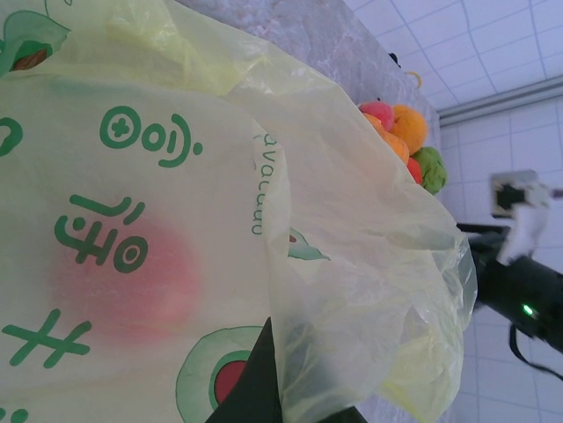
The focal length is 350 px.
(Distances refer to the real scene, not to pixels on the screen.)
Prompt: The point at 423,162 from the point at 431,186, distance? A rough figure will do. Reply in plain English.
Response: Straight line: 0.03 m.

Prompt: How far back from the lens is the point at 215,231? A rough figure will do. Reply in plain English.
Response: 0.24 m.

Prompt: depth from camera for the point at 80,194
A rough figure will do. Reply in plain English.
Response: 0.18 m from the camera.

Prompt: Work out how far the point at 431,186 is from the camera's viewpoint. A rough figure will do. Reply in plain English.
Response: Maybe 0.45 m.

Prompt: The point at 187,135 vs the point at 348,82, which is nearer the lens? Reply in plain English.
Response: The point at 187,135 is the nearer one.

